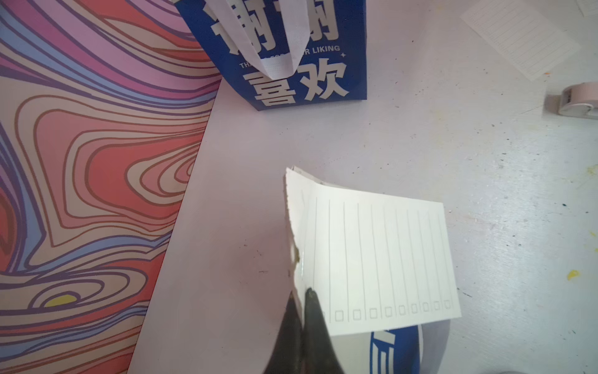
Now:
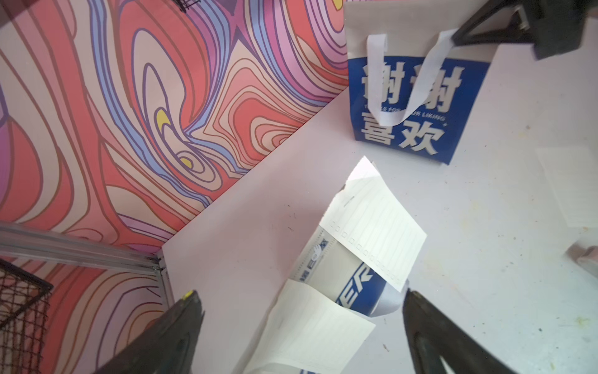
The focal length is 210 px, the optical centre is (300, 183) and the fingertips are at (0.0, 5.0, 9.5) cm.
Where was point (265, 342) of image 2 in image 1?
out of view
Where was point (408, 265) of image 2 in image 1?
[445, 265]
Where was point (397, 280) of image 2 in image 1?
[446, 304]
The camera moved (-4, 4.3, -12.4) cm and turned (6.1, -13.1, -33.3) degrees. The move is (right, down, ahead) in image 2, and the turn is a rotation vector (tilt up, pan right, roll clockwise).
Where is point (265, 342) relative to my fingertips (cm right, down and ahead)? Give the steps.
Same point in image 1: out of view, so can't triangulate
Depth by eye ≈ 18.1 cm
Right of the camera ≈ -3.0 cm
Down from the camera ≈ 12.9 cm
Offset = (right, down, depth) - fingertips = (-3.0, 12.9, 18.1) - (0.0, 5.0, 9.5) = (-3.0, 7.9, 8.6) cm
If I closed now, would that point be between the fingertips? no
